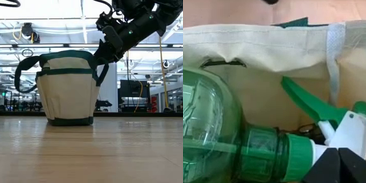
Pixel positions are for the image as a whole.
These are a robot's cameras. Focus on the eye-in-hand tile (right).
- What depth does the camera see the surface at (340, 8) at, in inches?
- Estimated at 17.3 inches.
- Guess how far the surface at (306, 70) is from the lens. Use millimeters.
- Maybe 186 millimeters.
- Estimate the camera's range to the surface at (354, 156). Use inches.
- It's about 3.6 inches away.
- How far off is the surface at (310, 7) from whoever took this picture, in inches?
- The depth is 17.2 inches.
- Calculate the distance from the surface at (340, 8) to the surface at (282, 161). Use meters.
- I get 0.347 meters.
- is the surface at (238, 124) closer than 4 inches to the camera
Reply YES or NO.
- NO
